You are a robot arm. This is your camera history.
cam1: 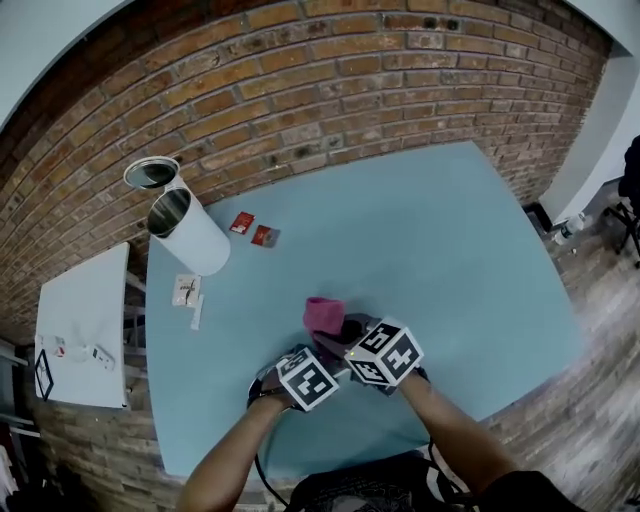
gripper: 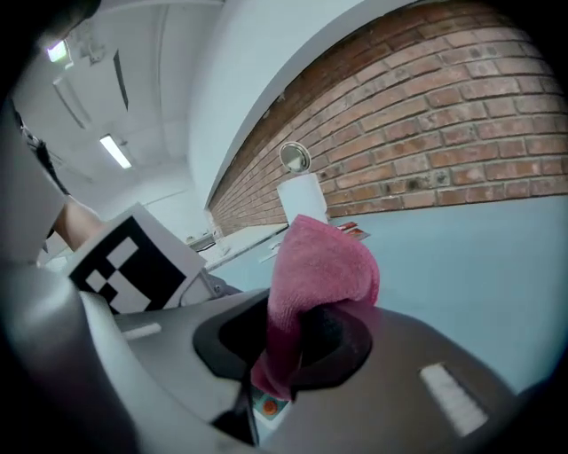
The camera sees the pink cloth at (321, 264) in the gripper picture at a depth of 8.9 centimeters.
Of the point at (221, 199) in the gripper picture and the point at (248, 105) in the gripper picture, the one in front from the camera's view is the point at (248, 105) in the gripper picture.
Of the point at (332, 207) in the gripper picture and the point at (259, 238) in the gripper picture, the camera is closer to the point at (332, 207) in the gripper picture.
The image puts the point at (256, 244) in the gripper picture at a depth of 74.3 centimeters.
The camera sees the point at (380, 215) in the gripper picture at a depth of 41.4 centimeters.
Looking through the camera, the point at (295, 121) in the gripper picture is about 54.6 centimeters away.
